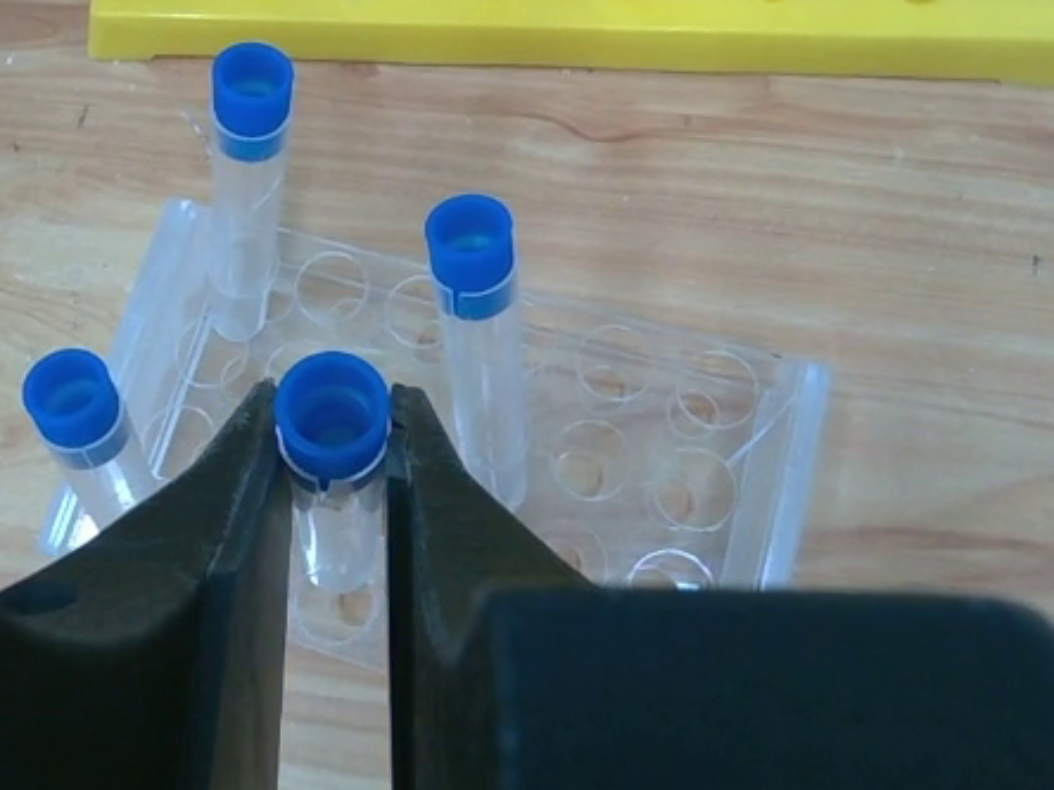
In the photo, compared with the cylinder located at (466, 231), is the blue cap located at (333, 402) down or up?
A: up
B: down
B
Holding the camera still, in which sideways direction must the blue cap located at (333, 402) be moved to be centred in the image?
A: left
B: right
B
